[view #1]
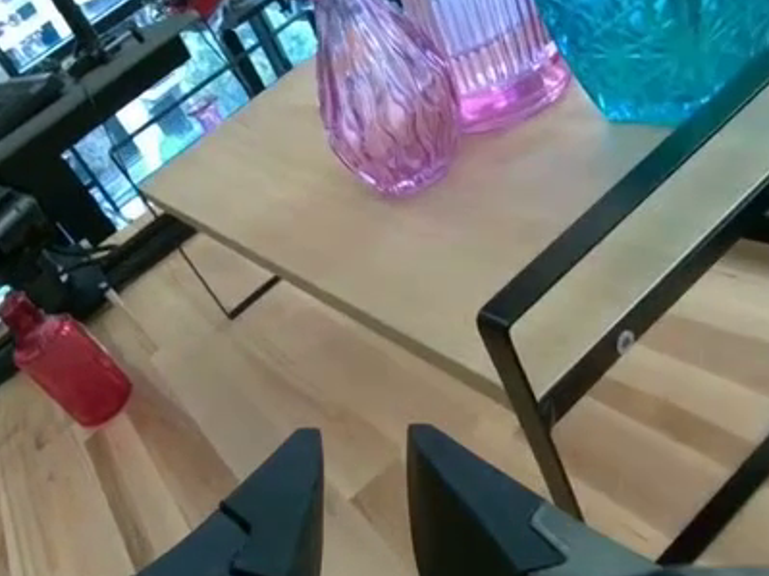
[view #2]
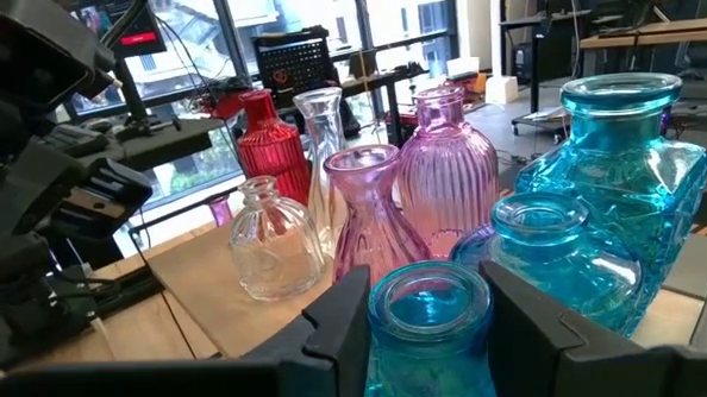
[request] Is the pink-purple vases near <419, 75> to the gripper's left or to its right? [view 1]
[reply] That's right.
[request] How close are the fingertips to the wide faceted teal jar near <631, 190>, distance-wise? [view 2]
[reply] It measures 10.3 centimetres.
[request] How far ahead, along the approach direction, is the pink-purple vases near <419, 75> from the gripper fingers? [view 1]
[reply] 18.2 centimetres more.
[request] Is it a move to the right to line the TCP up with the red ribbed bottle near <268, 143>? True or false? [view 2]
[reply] false
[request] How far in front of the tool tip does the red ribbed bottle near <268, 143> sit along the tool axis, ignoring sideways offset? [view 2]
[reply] 25.8 centimetres from the fingertips.
